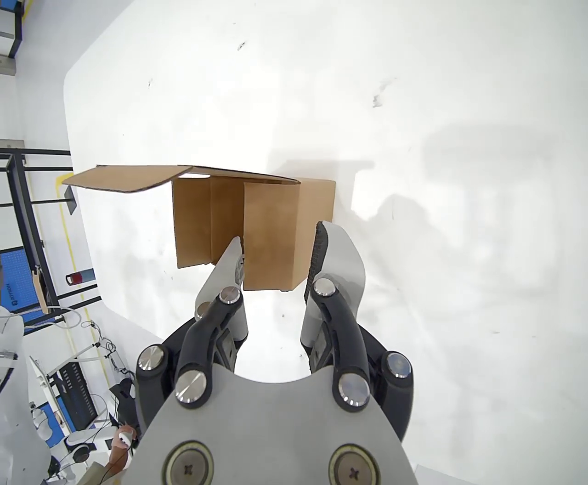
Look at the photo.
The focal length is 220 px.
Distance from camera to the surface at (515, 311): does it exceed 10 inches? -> No
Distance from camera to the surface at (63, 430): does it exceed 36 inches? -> Yes
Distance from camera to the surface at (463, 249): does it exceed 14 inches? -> No
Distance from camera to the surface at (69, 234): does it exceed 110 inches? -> No
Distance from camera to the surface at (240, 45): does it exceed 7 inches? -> Yes
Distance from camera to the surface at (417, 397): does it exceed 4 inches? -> Yes
